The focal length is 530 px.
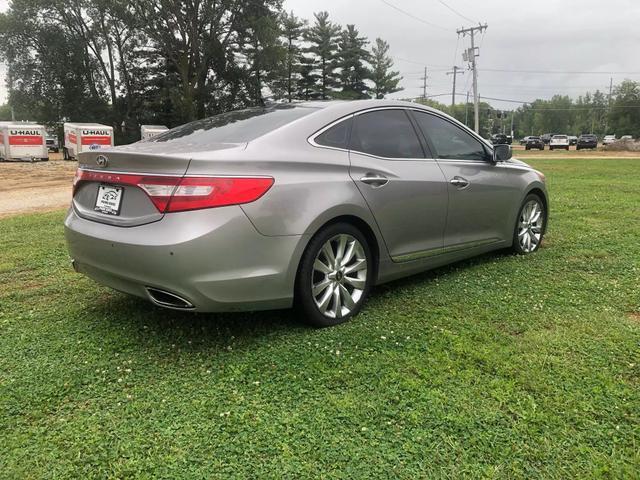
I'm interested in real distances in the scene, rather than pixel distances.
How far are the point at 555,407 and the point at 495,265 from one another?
2.55 m

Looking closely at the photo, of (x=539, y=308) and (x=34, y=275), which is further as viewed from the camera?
(x=34, y=275)

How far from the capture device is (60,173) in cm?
2014

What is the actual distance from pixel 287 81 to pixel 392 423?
49.9m

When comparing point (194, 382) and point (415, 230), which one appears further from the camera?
point (415, 230)

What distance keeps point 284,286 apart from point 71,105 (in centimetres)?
4497

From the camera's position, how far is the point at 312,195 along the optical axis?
3.16 m

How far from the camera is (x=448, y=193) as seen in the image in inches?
164

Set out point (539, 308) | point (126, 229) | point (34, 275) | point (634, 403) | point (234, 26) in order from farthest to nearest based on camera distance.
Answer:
point (234, 26), point (34, 275), point (539, 308), point (126, 229), point (634, 403)

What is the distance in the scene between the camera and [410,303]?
386 centimetres

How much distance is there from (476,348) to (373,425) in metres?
1.00

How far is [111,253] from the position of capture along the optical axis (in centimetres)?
300

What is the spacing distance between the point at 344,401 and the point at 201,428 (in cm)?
67

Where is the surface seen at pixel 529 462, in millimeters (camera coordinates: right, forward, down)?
(825, 2074, 877)

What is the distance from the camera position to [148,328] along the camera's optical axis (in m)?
3.38

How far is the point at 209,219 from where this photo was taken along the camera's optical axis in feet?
9.11

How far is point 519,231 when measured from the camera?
17.0ft

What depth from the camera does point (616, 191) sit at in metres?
10.6

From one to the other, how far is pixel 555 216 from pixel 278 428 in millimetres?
6433

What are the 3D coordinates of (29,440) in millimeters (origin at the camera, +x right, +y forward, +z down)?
(-1221, 2213, 843)

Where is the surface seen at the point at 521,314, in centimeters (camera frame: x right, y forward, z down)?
(138, 359, 51)

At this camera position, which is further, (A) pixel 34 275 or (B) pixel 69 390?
(A) pixel 34 275

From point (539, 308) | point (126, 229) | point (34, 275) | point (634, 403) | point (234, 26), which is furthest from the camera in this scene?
point (234, 26)
